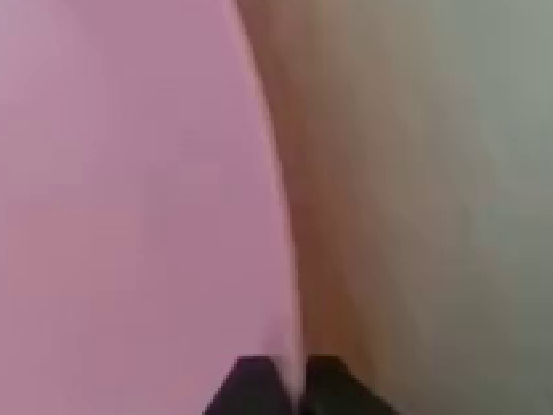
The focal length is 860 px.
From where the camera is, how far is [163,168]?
0.137 m

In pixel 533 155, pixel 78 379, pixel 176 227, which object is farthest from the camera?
pixel 78 379

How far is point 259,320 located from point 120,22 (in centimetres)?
5.5

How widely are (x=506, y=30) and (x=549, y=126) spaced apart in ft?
0.039

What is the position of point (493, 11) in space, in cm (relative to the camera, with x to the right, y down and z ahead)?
(2.4, -2.2, 9.8)

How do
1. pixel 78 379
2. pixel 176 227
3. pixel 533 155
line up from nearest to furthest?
pixel 533 155 < pixel 176 227 < pixel 78 379

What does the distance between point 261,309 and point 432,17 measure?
4.6 centimetres

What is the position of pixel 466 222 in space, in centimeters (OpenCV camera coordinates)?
(2.2, 0.2, 10.1)

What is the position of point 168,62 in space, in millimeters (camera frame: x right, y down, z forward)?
(-17, -22, 134)

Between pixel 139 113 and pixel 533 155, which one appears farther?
pixel 139 113

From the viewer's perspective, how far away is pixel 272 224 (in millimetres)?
117

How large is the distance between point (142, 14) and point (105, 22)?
1.1cm

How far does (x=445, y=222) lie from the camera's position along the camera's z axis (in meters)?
0.103

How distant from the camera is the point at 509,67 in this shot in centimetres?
9.7

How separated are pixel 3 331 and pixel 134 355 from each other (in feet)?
0.137

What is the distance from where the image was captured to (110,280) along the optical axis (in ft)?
0.489

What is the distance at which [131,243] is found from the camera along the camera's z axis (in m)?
0.145

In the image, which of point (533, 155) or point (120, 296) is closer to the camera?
point (533, 155)

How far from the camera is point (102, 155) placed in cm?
14.9

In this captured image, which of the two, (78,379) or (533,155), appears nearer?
(533,155)

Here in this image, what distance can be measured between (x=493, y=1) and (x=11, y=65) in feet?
0.334

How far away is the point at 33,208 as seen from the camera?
16.4 cm

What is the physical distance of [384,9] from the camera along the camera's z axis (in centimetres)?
10.8
